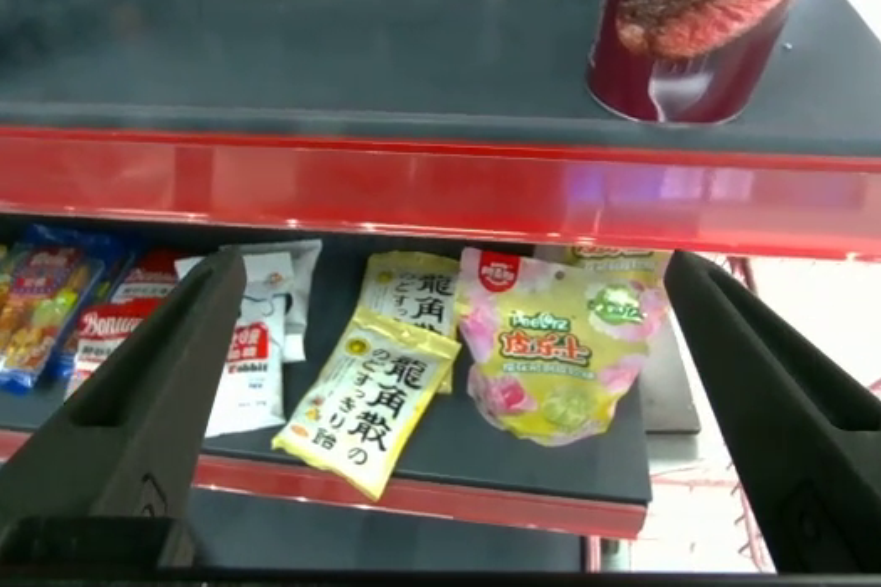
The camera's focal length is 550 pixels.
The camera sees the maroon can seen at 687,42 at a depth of 0.189 metres.
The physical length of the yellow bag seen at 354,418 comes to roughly 0.185 metres.
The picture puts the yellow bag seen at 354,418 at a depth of 0.568 metres.
